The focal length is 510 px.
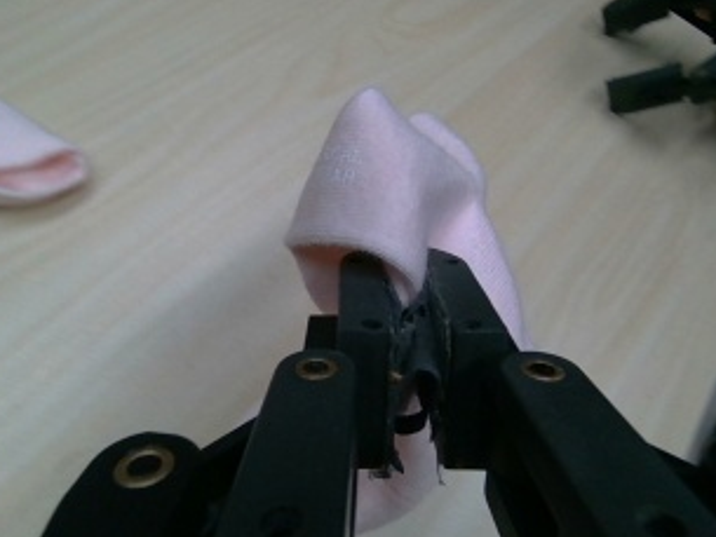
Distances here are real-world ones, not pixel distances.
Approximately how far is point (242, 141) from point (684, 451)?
0.243 meters

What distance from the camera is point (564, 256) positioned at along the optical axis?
255mm

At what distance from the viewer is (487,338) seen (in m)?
0.081

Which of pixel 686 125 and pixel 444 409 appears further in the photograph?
pixel 686 125

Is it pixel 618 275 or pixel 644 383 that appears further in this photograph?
pixel 618 275

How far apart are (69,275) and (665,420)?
10.14 inches

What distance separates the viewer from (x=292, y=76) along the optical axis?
27.3 centimetres

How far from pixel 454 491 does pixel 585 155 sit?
20.6cm

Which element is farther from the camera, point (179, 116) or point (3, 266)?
point (179, 116)

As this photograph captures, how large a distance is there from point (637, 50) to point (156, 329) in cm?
37.2

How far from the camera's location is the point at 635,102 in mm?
306

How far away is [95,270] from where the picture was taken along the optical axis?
199 mm

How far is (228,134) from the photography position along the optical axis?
0.245 meters

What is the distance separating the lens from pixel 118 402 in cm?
17.9

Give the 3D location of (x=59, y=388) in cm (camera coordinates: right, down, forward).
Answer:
(-10.4, 4.2, 17.7)

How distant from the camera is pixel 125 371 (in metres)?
0.184

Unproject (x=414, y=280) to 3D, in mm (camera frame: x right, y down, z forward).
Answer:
(12, 2, 107)

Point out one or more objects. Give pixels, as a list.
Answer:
- fabric (409, 219)
